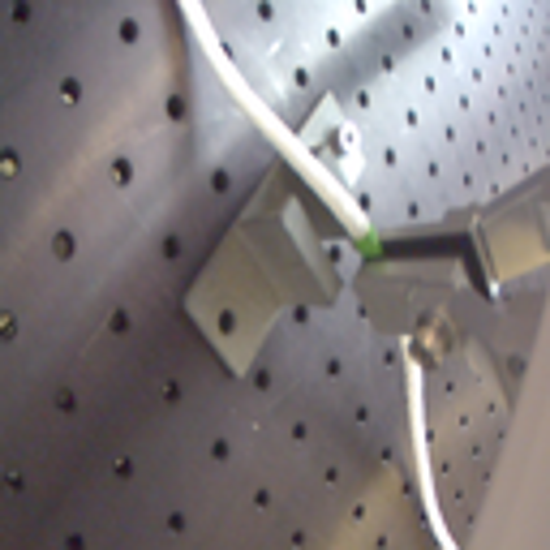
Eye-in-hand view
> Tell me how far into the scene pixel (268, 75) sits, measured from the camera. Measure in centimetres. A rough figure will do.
16 cm
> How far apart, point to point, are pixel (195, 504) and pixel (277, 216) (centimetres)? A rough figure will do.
8 cm
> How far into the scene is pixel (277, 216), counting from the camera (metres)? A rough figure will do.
0.13 m
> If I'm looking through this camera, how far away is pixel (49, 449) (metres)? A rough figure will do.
0.12 m
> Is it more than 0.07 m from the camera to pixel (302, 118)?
Yep
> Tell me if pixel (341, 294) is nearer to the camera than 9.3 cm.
Nope
